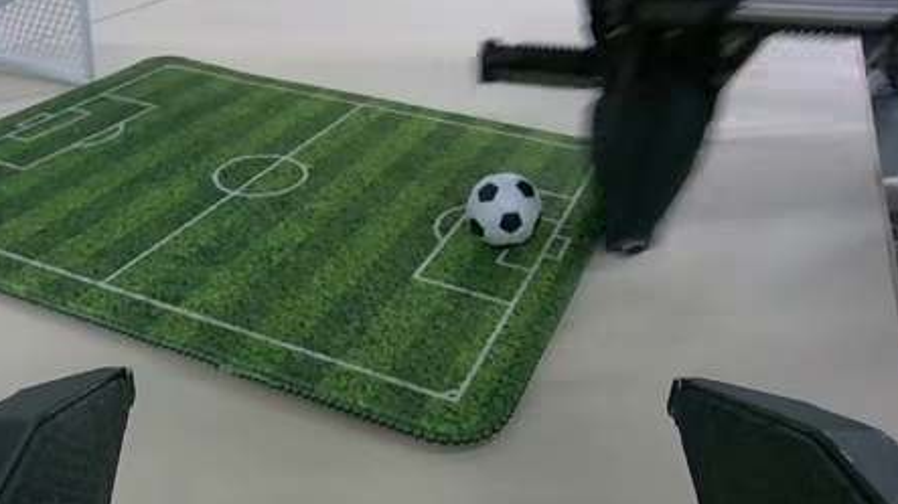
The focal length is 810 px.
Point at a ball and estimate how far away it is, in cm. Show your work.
Location: (505, 209)
Edge pixels: (465, 209), (542, 209)
Size in pixels = 542 - 465 = 77 px
Physical size ≈ 2.4 cm
Depth = focal length * physical size / size in pixels = 810 * 2.4 / 77 = 25.2 cm
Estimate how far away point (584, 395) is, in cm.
20.0
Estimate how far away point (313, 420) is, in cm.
18.8
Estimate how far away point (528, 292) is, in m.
0.232
